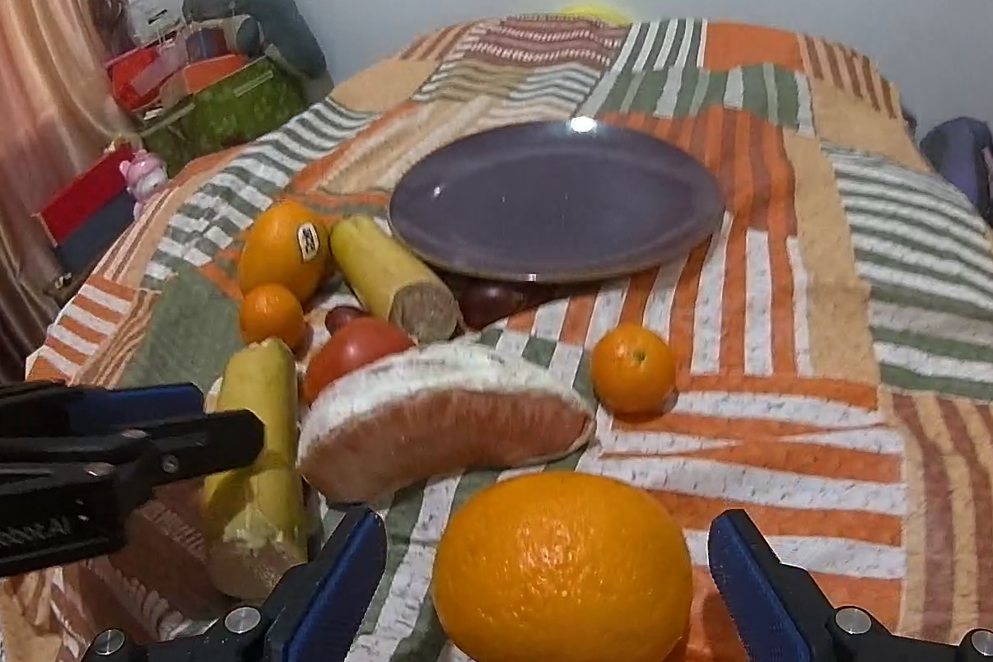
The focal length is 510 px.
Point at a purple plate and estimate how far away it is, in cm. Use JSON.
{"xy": [559, 197], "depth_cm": 29.4}
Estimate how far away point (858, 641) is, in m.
0.063
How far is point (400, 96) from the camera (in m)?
0.483
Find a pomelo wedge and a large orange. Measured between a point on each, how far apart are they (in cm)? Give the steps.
Pomelo wedge: pixel (443, 420), depth ≈ 15.5 cm
Large orange: pixel (559, 575), depth ≈ 10.3 cm
Gap across the image ≈ 4.6 cm
Depth gap = 15.5 − 10.3 = 5.2 cm
Distance = √(gap across the image² + depth gap²) = √(4.6² + 5.2²) = 6.9 cm
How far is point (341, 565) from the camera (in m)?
0.087
